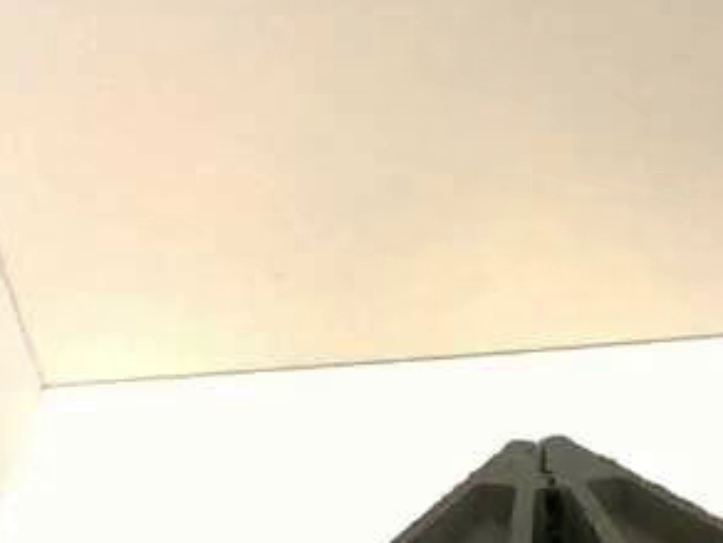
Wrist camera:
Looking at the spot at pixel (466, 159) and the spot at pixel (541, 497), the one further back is the spot at pixel (466, 159).
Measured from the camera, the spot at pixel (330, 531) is fifty-six centimetres away.
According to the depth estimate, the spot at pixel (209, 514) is fifty-eight centimetres from the camera.
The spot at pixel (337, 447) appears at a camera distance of sixty-one centimetres.
